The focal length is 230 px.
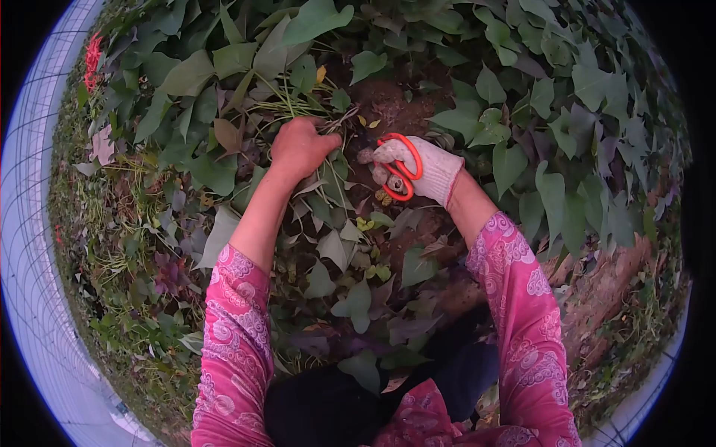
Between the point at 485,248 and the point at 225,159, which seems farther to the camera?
the point at 225,159

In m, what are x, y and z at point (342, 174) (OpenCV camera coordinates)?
(-0.010, -0.068, 0.323)

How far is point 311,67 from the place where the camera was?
22.4 cm

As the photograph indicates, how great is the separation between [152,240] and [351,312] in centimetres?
67.1

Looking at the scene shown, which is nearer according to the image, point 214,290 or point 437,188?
point 214,290

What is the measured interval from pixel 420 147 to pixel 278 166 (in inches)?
6.92

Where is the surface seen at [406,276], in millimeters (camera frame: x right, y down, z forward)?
(85, 81, 329)

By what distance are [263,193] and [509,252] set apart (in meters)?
0.291

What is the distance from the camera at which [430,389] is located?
0.317 metres

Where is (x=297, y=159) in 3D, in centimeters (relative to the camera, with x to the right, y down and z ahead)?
(-6.4, -7.5, 26.5)

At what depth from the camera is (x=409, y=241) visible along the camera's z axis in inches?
16.22

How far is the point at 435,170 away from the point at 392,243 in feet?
0.614

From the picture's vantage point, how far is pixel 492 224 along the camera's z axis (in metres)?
0.230

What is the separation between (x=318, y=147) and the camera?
11.02 inches

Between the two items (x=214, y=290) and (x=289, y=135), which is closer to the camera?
(x=214, y=290)

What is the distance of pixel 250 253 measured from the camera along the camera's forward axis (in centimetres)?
25.0

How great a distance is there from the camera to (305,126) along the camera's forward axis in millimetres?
271

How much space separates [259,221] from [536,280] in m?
0.325

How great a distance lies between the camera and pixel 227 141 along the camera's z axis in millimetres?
254

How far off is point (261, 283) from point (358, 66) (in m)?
0.302

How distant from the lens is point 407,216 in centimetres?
36.4
